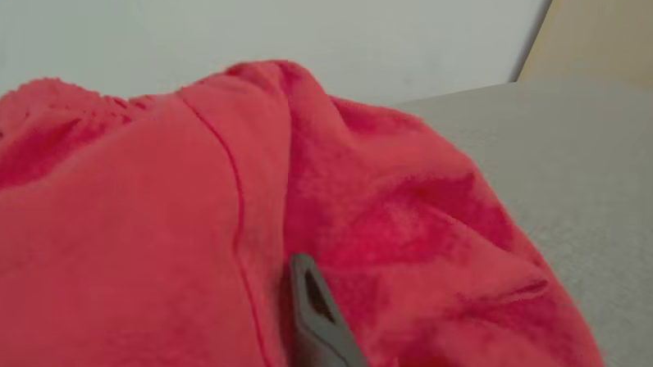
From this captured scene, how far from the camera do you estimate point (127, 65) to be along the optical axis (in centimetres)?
42.4

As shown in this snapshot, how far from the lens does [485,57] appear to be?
0.93 metres

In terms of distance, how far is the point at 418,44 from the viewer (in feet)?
2.50

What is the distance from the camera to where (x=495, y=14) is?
0.88m

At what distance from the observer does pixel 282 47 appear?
1.837 feet

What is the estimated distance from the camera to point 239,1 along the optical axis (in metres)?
0.48

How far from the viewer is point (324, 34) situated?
601 millimetres

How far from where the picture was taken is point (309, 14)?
56.6 cm
